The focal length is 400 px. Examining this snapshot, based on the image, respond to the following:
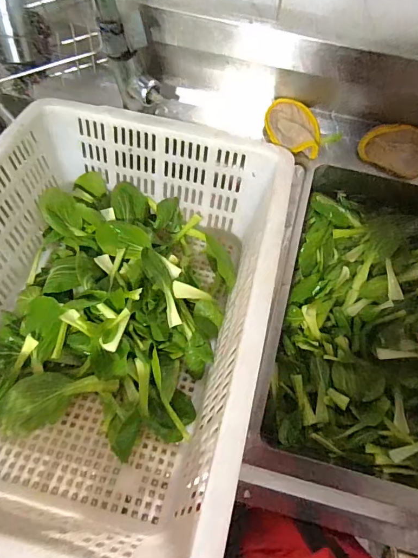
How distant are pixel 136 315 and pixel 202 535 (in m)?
0.306

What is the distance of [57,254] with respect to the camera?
637 millimetres

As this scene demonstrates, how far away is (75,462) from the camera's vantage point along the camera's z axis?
0.501 m

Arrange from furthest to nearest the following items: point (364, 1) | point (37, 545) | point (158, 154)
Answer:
point (158, 154)
point (364, 1)
point (37, 545)

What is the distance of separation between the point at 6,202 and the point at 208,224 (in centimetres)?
31.3

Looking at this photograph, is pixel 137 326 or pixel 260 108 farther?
pixel 260 108

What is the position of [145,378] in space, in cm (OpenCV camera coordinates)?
(-8.2, 12.7, 52.5)

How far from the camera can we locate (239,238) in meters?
0.694

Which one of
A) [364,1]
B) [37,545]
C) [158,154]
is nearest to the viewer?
[37,545]

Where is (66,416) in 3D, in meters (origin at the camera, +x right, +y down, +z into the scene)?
(-0.183, 0.175, 0.529)

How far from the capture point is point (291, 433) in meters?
0.624

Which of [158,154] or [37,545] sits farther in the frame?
[158,154]

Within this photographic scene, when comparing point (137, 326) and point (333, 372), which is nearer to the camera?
point (137, 326)

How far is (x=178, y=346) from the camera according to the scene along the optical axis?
56.5 cm

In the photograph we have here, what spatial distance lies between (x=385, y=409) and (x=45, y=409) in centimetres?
47.8

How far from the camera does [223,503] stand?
32.6cm

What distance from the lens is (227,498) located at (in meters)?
0.328

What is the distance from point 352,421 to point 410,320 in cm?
18.9

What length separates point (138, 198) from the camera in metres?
0.662

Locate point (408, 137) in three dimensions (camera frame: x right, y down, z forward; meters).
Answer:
(0.301, -0.214, 0.583)

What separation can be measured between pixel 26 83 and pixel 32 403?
0.400 meters

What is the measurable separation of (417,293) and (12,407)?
0.619 m

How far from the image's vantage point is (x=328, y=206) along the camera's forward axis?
26.17 inches
